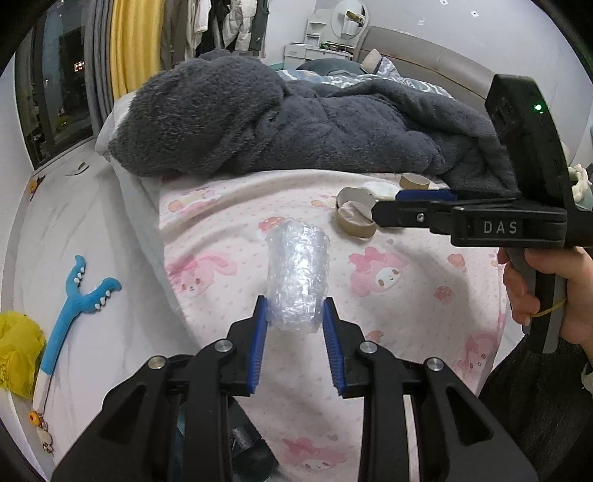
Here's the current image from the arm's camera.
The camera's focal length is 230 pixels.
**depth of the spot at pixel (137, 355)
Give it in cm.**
46.6 cm.

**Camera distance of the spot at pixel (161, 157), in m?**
0.204 m.

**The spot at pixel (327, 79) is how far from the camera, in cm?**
70.5 cm.

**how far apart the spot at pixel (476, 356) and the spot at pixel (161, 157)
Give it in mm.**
383 mm.

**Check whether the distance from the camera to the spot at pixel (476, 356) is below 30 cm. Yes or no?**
Yes.

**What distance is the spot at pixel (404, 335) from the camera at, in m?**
0.159 m.

